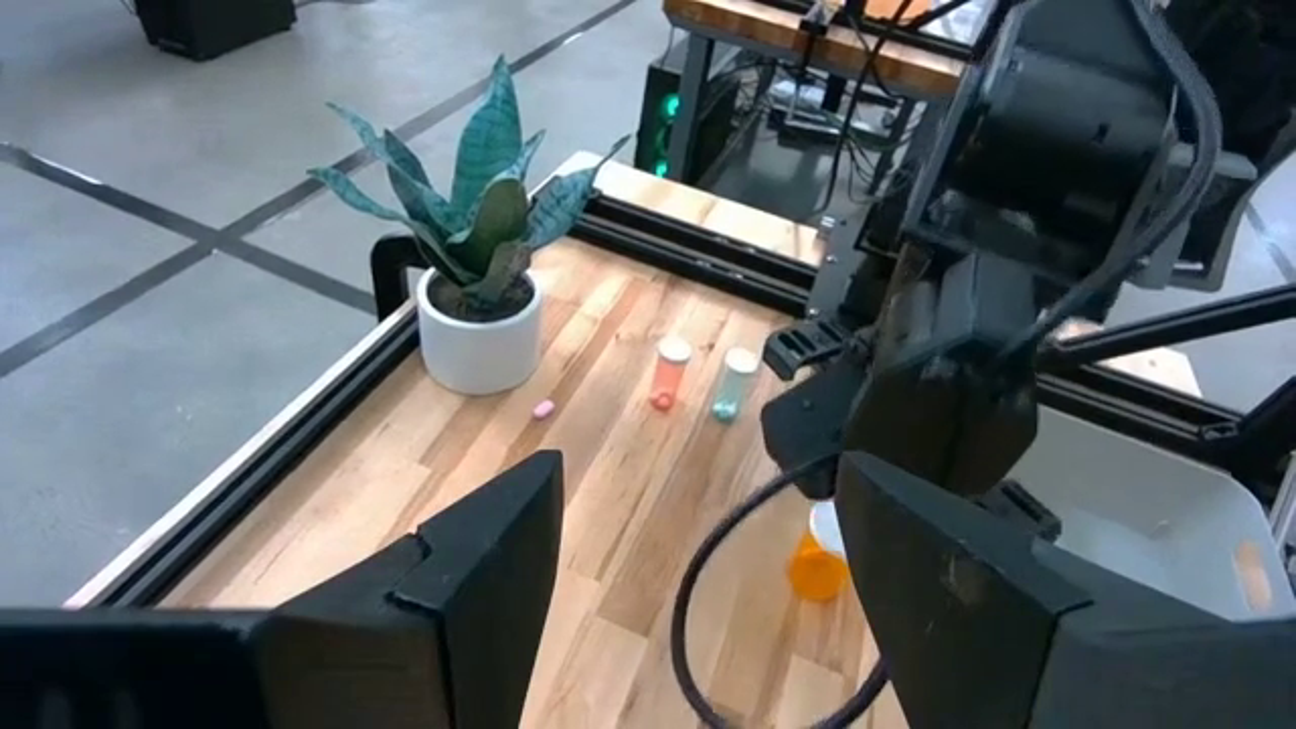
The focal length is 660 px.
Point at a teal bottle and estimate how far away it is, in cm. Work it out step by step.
Position in the image: (736, 387)
Edges: (722, 420), (746, 349)
Size in the image = √((746 − 722)² + (420 − 349)²) = 75 px
Actual size ≈ 6.5 cm
Depth = focal length × actual size ÷ size in the image = 660 × 6.5 ÷ 75 = 57.2 cm
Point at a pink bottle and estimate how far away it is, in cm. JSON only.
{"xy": [671, 375], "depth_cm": 53.7}
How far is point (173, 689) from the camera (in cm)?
3.6
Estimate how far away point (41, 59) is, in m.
2.52
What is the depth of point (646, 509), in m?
0.49
